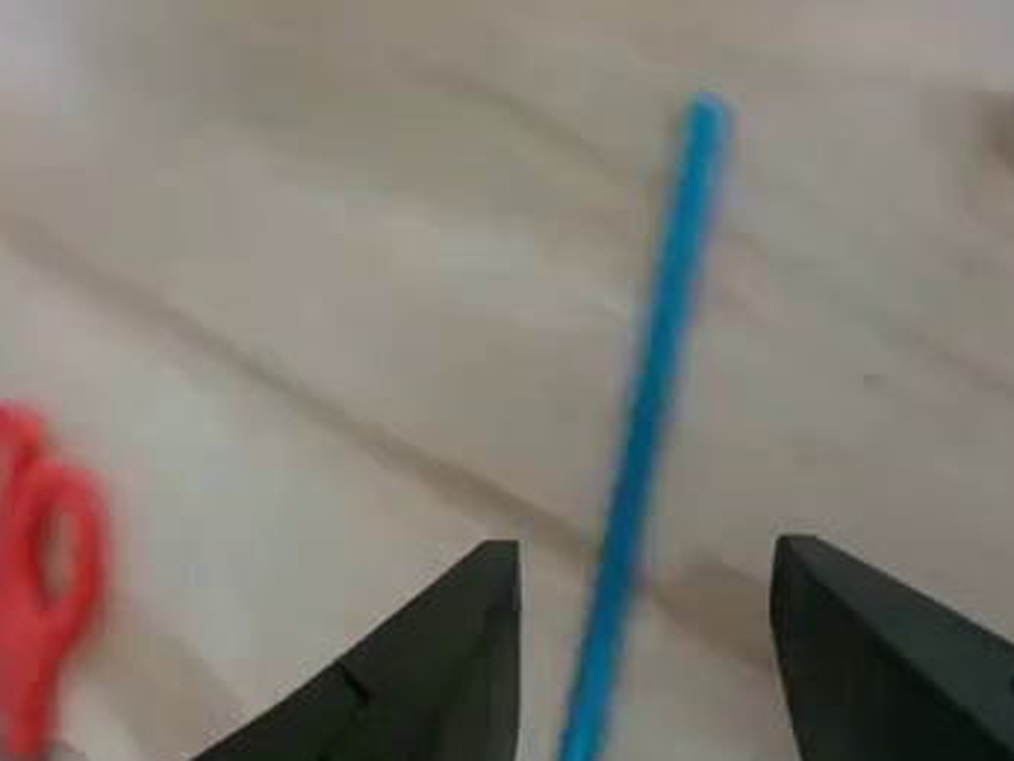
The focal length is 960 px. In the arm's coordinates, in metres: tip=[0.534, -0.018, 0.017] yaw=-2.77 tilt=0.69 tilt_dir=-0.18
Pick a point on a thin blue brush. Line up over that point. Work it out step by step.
Thin blue brush: at (708, 119)
Going straight down, the gripper lands at: (748, 565)
Error right in the image ≈ -0.006 m
Error up in the image ≈ 0.059 m
Image right, in the arm's axes = (cos(yaw), sin(yaw)) = (cos(-2.77), sin(-2.77)) = (-0.932, -0.363)
Image up, in the arm's axes = (-sin(yaw), cos(yaw)) = (0.363, -0.932)
Move = error right × image right + error up × image up = -0.006 × (-0.932, -0.363) + 0.059 × (0.363, -0.932) = (0.027, -0.053) m
New position = tip + move = (0.534, -0.018) + (0.027, -0.053) = (0.561, -0.071) m
Distance to move = √(0.027² + (-0.053)²) = 0.059 m
Lined up already (within 0.02 m)? 0.059 ≥ 0.02, so no
